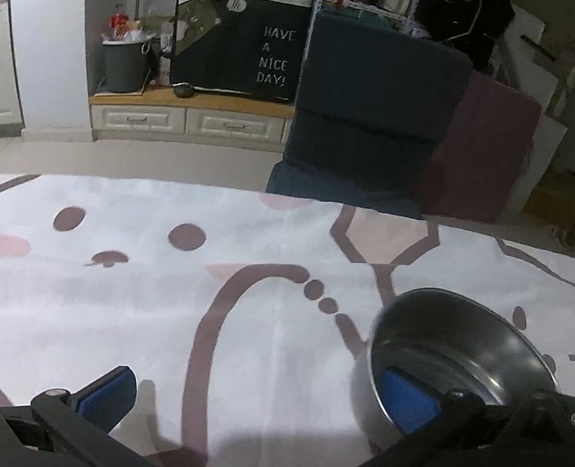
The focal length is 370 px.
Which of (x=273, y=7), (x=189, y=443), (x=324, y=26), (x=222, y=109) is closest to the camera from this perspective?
(x=189, y=443)

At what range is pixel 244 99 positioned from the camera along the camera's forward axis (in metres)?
1.772

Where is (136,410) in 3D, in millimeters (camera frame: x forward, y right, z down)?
(146, -70, 81)

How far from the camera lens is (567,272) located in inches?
12.53

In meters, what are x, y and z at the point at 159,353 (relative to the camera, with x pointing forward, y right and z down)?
(0.171, -0.065, 0.060)

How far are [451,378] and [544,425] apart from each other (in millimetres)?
116

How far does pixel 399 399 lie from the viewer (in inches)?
4.65

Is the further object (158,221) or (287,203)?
(287,203)

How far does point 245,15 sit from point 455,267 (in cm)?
163.4

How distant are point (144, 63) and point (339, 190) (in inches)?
51.91

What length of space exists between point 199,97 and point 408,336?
1.783 metres

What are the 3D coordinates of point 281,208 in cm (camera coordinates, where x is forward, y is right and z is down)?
(28.0, -0.5, -1.9)

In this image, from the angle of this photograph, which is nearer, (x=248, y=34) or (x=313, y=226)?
(x=313, y=226)

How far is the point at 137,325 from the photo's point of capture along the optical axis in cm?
18.0

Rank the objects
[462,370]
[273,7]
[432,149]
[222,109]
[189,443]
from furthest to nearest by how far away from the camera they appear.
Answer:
[222,109]
[273,7]
[432,149]
[462,370]
[189,443]

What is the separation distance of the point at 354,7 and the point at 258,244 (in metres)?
1.618

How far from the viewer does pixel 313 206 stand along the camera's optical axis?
29.0 centimetres

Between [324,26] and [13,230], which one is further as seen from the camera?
[324,26]

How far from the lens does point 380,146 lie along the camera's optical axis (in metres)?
0.914

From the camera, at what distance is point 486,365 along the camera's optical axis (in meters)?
0.178

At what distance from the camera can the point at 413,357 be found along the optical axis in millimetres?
185

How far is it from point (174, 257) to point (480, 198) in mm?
1955

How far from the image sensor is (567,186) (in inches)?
88.04
